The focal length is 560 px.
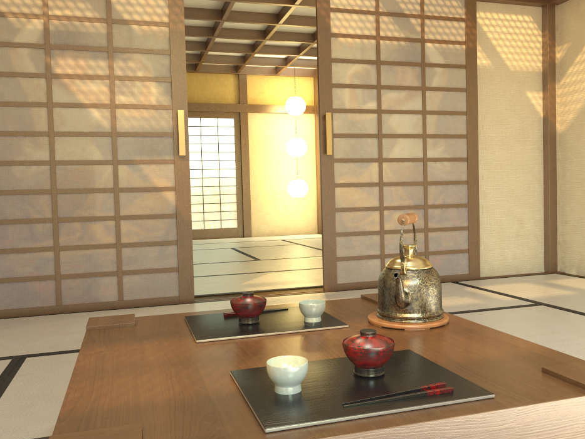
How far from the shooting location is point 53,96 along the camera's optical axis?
3.50 m

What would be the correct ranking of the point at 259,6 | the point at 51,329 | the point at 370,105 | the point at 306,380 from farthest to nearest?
1. the point at 259,6
2. the point at 370,105
3. the point at 51,329
4. the point at 306,380

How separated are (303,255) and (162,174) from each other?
122 inches

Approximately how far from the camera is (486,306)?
3.33 metres

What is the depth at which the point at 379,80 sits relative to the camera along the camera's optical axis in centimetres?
412

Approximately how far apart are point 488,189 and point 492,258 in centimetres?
57

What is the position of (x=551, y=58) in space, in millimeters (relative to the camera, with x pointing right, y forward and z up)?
(2150, 4591, 1335)

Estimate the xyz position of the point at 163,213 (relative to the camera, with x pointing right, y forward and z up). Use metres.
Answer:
(-0.86, 3.71, 0.04)

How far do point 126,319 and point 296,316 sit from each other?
0.49 metres

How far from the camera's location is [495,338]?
1.31 m

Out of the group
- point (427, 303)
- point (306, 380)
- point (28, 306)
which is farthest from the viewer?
point (28, 306)

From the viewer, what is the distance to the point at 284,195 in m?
10.2

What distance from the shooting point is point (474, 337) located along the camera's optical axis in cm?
133

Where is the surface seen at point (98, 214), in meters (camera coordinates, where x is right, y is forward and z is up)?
(-1.25, 3.60, 0.03)

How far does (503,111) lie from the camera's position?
4.55 metres

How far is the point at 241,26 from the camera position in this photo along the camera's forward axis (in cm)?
756

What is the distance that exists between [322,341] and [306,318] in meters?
0.18

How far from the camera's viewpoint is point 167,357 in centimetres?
124

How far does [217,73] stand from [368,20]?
19.9 ft

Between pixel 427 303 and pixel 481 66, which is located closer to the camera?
pixel 427 303

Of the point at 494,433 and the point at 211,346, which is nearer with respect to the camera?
the point at 494,433

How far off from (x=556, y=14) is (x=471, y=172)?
1.56 m

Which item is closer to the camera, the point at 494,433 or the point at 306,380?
the point at 494,433
